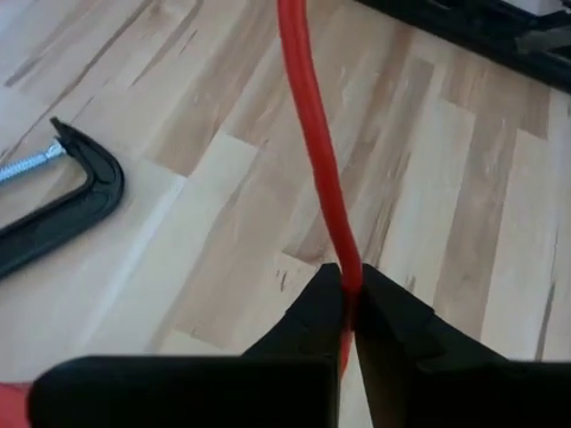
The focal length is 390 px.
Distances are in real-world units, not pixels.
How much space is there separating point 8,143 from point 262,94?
0.207 meters

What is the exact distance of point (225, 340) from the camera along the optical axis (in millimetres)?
270

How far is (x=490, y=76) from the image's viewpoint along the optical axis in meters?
0.403

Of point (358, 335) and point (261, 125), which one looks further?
point (261, 125)

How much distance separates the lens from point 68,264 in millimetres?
277

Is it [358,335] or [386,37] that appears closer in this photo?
[358,335]

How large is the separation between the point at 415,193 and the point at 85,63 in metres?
0.313

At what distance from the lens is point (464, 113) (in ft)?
1.242

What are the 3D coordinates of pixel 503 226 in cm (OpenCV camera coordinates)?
(19.5, 1.1, 33.3)

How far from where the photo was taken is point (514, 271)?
31.7 centimetres

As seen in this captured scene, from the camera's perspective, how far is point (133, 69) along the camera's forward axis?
0.350 m

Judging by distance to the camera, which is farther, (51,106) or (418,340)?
(51,106)

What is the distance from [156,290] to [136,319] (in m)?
0.023

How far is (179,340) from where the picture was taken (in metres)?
0.266

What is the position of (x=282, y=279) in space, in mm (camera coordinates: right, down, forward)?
(-2, 50, 292)

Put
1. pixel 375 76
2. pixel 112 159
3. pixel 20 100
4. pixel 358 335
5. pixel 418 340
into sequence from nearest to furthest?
1. pixel 418 340
2. pixel 358 335
3. pixel 112 159
4. pixel 20 100
5. pixel 375 76

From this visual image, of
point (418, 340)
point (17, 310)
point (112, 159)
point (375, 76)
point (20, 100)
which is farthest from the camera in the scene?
point (375, 76)

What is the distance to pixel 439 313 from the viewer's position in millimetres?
296

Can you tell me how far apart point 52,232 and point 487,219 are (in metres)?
0.347

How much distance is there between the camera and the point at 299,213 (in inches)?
12.38

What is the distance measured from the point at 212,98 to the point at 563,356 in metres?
0.364

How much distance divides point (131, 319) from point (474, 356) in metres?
0.256

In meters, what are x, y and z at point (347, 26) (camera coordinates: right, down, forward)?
(0.066, -0.198, 0.404)
